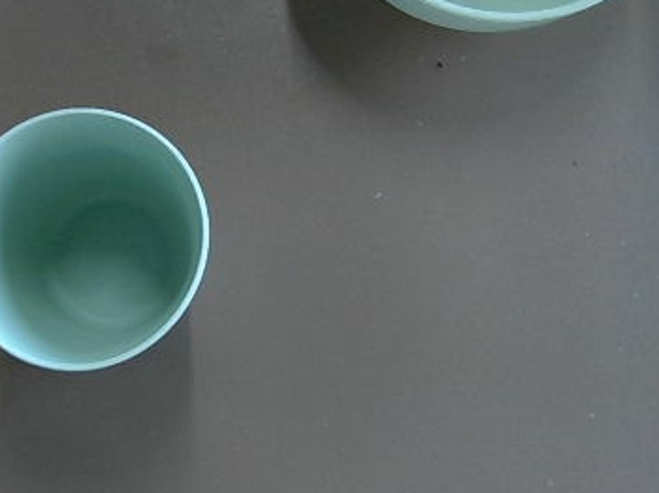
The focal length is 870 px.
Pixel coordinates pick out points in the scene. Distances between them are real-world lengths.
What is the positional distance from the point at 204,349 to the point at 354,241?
2.81 inches

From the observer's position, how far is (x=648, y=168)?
0.358m

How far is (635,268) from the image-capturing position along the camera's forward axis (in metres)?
0.353

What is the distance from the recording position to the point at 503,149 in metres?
0.352

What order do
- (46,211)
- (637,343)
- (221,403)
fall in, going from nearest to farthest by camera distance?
1. (46,211)
2. (221,403)
3. (637,343)

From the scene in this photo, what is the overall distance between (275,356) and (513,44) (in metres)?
0.156

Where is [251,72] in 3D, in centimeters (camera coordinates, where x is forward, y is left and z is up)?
(34.3, 3.1, 6.9)

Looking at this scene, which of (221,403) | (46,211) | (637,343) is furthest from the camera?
(637,343)

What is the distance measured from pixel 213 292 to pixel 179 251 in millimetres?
25

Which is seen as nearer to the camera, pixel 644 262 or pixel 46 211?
pixel 46 211

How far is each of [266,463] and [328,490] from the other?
0.025 m

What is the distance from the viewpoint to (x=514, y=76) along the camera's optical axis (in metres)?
0.356

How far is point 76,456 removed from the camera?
1.048 feet

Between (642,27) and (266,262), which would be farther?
(642,27)

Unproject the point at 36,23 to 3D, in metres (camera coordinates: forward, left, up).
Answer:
(0.334, 0.116, 0.089)

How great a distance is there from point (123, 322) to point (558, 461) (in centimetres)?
17.2

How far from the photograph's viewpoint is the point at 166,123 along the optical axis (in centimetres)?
33.7

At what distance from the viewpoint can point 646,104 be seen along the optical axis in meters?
0.361

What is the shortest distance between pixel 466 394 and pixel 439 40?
0.457ft

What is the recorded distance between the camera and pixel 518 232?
349 millimetres

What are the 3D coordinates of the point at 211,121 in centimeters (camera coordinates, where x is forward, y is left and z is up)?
(33.9, 4.6, 4.9)

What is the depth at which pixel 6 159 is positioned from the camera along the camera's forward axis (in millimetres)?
254

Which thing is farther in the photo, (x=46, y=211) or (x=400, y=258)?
(x=400, y=258)
